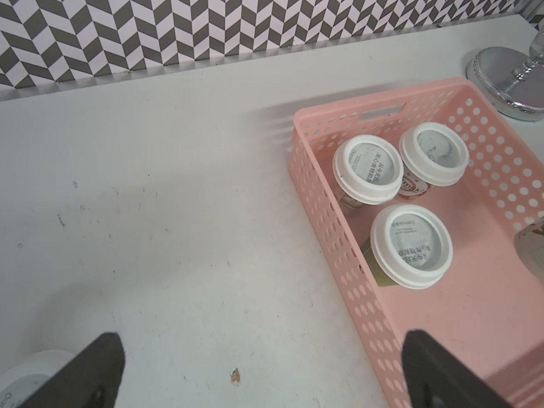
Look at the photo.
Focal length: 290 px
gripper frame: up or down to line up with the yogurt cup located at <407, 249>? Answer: down
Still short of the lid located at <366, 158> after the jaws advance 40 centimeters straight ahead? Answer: no
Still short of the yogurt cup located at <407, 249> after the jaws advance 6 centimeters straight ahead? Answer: yes
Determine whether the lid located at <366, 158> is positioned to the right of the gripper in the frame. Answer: yes
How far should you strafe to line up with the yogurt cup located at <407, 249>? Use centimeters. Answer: 14.9 centimeters to the right
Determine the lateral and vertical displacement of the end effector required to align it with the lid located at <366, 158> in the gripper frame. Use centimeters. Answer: 12.9 centimeters to the right, 4.3 centimeters down
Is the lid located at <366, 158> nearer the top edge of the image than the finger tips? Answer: yes
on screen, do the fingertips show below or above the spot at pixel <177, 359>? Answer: above
